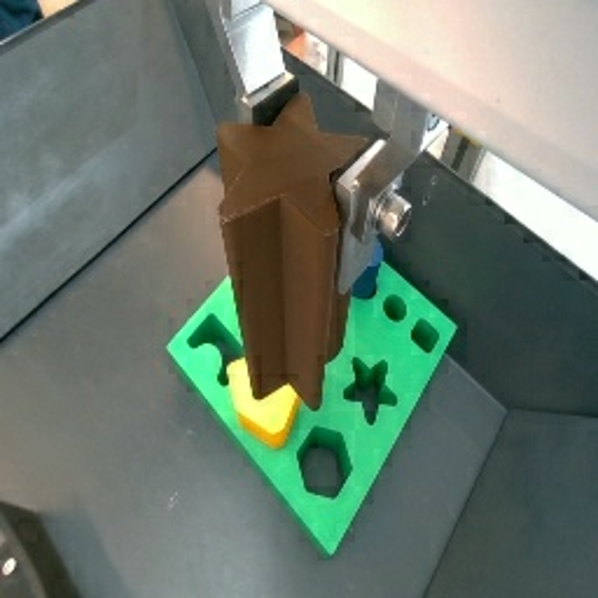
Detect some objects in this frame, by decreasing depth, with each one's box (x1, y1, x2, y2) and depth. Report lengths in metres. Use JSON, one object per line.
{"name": "green shape sorter board", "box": [168, 264, 456, 556], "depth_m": 0.402}
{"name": "yellow block", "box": [227, 360, 301, 448], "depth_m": 0.315}

